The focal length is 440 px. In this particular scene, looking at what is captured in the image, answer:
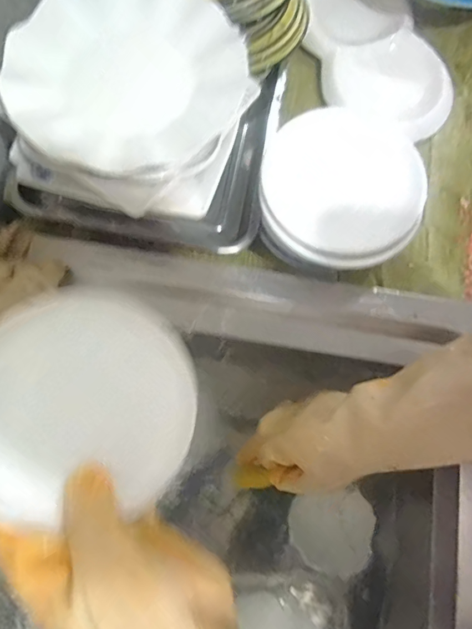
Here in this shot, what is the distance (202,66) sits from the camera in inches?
16.47

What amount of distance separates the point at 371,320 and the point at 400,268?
0.119 metres

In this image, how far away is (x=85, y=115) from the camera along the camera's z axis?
0.389 meters

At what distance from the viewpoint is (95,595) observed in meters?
0.219

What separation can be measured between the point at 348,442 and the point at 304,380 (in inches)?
6.20

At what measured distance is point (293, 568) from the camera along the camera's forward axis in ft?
1.753

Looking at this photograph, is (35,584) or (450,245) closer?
(35,584)

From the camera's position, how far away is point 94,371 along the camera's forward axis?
0.302m

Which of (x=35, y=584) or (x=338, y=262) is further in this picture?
(x=338, y=262)

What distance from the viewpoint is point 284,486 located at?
1.511ft

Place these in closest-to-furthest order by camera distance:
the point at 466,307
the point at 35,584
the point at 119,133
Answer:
the point at 35,584
the point at 119,133
the point at 466,307

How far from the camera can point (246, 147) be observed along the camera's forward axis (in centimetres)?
55.8

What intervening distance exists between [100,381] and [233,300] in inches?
7.25

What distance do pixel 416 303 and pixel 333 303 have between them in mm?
84

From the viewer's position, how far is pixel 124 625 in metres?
0.216

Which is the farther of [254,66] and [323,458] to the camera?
[254,66]

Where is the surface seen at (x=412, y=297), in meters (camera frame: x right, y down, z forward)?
(0.182, -0.018, 0.458)

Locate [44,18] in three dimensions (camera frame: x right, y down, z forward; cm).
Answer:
(-18.6, -28.8, 41.1)

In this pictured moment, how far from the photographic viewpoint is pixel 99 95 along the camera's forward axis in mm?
399

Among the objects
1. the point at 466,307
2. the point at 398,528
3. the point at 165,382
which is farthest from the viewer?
the point at 398,528

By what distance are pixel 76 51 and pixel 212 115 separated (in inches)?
5.76

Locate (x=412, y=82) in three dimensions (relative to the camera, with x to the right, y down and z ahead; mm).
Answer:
(232, -305, 568)

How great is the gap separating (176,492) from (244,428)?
0.106 m
